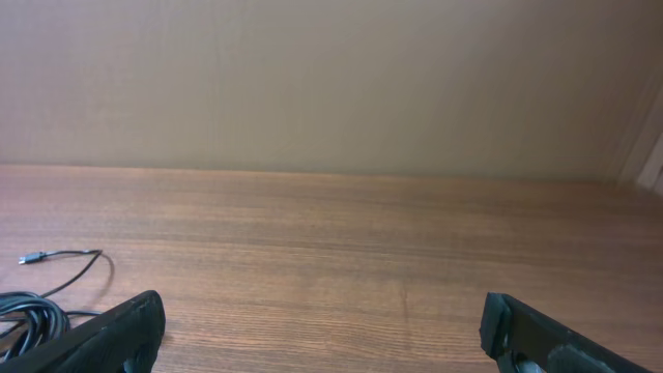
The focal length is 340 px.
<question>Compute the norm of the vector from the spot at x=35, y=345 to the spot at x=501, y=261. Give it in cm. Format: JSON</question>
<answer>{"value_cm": 47.4}</answer>
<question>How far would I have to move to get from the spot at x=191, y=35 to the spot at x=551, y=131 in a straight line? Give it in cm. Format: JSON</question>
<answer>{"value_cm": 64.6}</answer>
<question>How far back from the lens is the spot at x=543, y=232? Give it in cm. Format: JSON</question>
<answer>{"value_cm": 46.0}</answer>
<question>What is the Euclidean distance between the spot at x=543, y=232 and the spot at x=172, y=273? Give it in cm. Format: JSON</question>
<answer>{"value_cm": 48.2}</answer>
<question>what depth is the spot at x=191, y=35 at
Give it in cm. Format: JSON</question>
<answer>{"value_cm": 55.7}</answer>
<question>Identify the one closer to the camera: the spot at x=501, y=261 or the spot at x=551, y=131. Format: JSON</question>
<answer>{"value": "spot at x=501, y=261"}</answer>
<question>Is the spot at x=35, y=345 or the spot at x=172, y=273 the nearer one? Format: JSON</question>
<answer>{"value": "spot at x=35, y=345"}</answer>
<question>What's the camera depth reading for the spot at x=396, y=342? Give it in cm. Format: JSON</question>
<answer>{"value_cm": 30.0}</answer>
